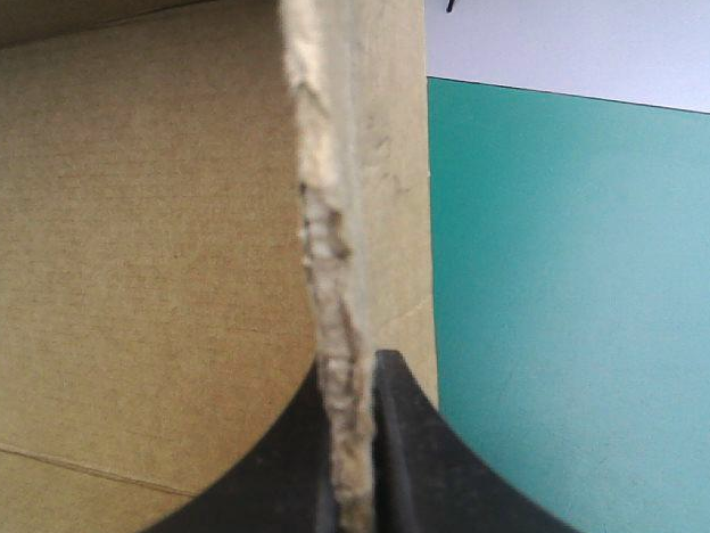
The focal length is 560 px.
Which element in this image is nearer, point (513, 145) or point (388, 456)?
point (388, 456)

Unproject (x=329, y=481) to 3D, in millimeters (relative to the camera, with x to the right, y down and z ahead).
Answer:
(-3, 28, 74)

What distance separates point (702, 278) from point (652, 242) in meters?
0.05

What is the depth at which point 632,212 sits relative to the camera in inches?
19.00

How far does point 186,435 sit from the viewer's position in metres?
0.22

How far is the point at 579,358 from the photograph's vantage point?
17.50 inches

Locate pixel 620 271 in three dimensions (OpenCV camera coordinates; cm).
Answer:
(21.7, 0.4, 46.4)

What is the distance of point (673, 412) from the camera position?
16.12 inches

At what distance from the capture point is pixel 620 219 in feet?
1.58

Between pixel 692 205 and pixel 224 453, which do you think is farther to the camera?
pixel 692 205

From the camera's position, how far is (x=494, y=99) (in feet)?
1.87

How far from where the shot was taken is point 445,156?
561mm

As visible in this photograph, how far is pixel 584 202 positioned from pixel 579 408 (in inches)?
7.10

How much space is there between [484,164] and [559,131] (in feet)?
0.25

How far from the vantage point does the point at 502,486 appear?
7.3 cm

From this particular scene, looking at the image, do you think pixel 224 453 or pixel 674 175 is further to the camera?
pixel 674 175

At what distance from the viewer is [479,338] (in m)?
0.47

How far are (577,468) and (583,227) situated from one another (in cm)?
19.8

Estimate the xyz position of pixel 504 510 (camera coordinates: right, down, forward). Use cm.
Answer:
(1.7, 2.8, 6.7)

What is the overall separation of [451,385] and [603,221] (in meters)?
0.19

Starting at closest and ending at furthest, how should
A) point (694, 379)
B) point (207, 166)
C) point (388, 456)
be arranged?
point (388, 456)
point (207, 166)
point (694, 379)

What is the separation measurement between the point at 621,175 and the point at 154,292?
43.1 cm

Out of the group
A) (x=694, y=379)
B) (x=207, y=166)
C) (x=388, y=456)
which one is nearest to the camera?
(x=388, y=456)
